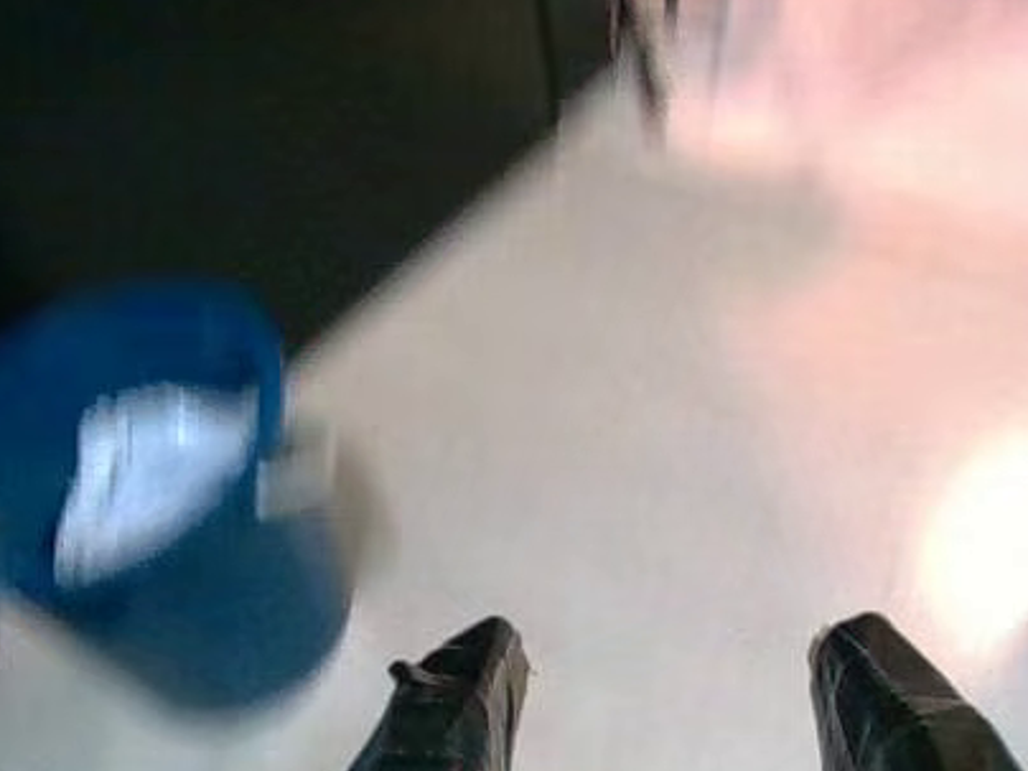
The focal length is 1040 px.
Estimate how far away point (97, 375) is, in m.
0.93
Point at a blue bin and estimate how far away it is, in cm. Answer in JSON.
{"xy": [227, 617], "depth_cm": 84.1}
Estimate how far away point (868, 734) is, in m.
0.09
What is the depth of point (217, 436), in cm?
91.7
